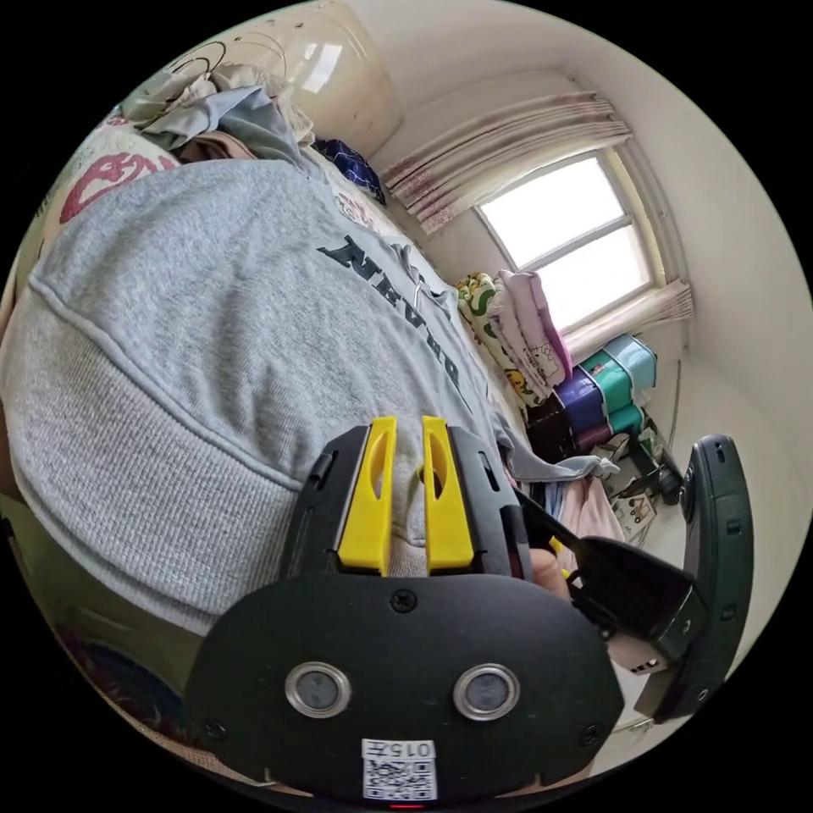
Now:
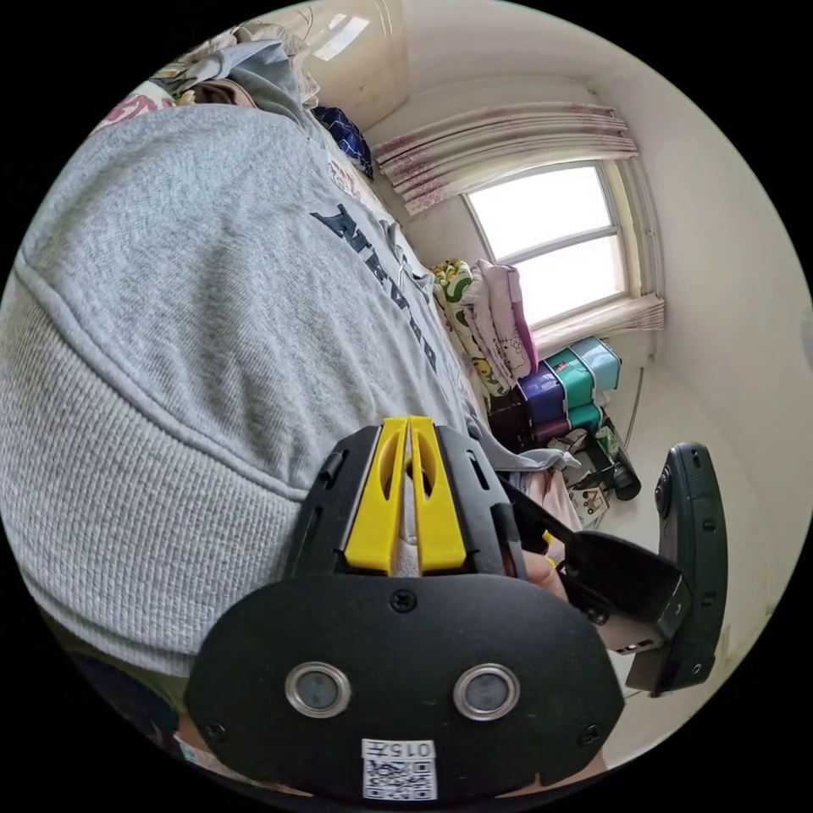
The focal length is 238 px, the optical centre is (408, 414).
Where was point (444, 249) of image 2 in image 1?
[464, 264]
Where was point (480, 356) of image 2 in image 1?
[512, 367]
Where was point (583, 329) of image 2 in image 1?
[615, 328]
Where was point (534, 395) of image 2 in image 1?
[572, 402]
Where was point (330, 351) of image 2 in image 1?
[335, 371]
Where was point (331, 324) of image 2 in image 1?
[336, 347]
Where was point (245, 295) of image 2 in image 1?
[254, 327]
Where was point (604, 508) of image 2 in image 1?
[651, 515]
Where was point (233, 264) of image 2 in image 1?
[243, 303]
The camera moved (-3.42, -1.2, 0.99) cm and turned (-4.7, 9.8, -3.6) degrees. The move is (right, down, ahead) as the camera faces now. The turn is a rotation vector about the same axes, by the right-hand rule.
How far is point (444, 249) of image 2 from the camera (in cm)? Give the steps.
Same point in image 1: (464, 264)
Lens distortion: too large to triangulate
Depth by eye ≈ 186.8 cm
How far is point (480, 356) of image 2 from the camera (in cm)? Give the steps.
Same point in image 1: (512, 367)
Lens distortion: small
Without the rotation = (512, 367) rotated by (4.7, -9.8, 3.6) degrees = (471, 355)
Parallax in x = 471 − 480 = -9 px, too small to triangulate
Depth by eye ≈ 170.8 cm
